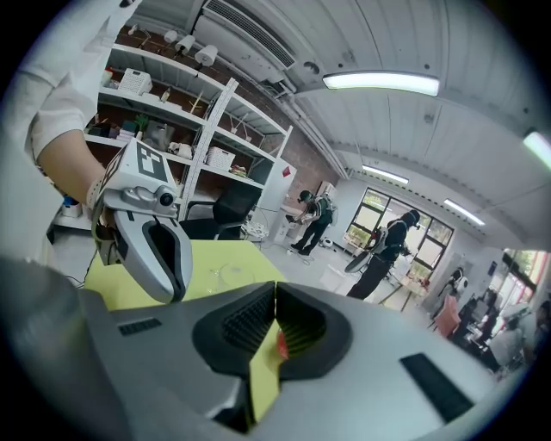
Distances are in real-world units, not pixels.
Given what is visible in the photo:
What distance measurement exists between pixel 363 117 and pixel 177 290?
283.3 centimetres

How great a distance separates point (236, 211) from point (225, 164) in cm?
53.3

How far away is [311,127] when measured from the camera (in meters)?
2.21

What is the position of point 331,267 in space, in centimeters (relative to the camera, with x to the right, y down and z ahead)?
(123.2, 109.7, 263.3)

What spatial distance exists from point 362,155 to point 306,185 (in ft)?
5.38

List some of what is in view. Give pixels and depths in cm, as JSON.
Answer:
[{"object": "cup", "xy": [231, 275], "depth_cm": 29.1}]

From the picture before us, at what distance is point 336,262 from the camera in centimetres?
301.0

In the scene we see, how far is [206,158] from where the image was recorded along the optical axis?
47.49 inches

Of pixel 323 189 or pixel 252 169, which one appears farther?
pixel 323 189

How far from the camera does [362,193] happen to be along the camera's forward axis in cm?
407.7

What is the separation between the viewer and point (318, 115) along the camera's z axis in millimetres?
2208

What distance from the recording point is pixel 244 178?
1541 millimetres

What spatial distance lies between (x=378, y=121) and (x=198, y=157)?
269.2cm

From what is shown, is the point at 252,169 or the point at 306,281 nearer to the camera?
the point at 306,281

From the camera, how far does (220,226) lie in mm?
993

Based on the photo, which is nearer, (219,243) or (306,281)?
(219,243)

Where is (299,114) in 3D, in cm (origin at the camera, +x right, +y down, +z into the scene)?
(43.2, -187.9, 195.7)

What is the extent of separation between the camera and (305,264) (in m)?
2.35
